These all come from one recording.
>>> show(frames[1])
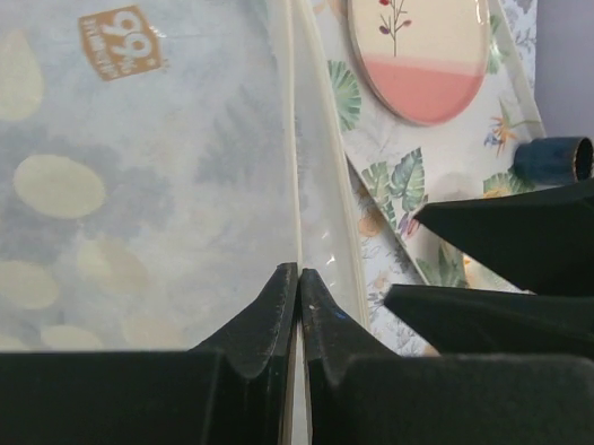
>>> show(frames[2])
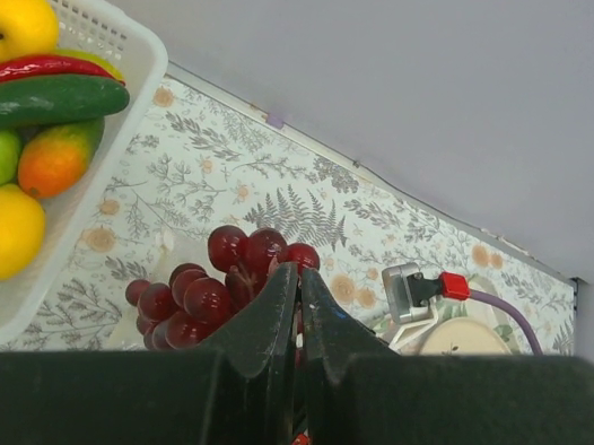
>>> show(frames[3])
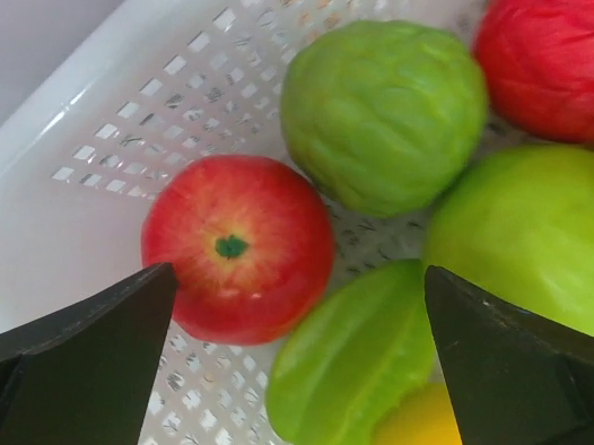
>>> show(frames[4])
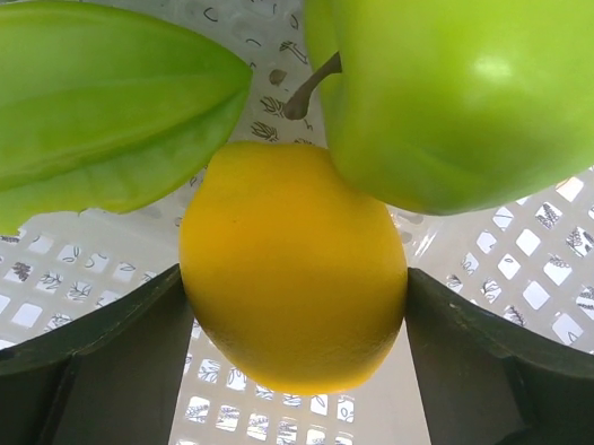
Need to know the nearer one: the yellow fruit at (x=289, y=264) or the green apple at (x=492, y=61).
Depth-wise, of the yellow fruit at (x=289, y=264) and the green apple at (x=492, y=61), the nearer is the green apple.
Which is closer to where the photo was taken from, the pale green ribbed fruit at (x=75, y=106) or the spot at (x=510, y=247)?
Between the pale green ribbed fruit at (x=75, y=106) and the spot at (x=510, y=247), the one that comes first in depth is the pale green ribbed fruit at (x=75, y=106).
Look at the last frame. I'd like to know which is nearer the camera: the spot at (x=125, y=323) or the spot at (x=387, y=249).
Between the spot at (x=125, y=323) and the spot at (x=387, y=249), the one closer to the camera is the spot at (x=125, y=323).
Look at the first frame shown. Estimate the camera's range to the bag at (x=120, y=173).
The camera sees the bag at (x=120, y=173) at a depth of 31.6 centimeters.
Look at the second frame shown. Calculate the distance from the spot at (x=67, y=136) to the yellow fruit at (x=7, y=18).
From the spot at (x=67, y=136) to the yellow fruit at (x=7, y=18) it is 11.7 centimeters.
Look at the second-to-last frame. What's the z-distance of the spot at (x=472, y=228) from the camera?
The spot at (x=472, y=228) has a depth from the camera of 14.7 centimeters.
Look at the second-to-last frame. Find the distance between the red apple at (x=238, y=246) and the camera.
Seen from the camera, the red apple at (x=238, y=246) lies at a depth of 15.1 centimeters.
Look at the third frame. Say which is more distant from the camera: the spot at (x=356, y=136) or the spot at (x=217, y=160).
Looking at the spot at (x=356, y=136) and the spot at (x=217, y=160), the one further back is the spot at (x=217, y=160).
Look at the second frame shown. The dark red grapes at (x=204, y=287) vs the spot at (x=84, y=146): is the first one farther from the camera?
no
